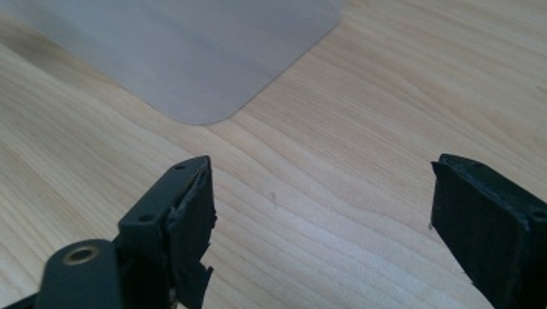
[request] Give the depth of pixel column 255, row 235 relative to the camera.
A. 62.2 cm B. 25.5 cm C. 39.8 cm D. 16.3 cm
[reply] D. 16.3 cm
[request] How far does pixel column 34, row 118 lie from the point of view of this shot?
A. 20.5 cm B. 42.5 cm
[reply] A. 20.5 cm
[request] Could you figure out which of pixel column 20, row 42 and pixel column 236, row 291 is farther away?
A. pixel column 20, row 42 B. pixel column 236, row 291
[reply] A. pixel column 20, row 42
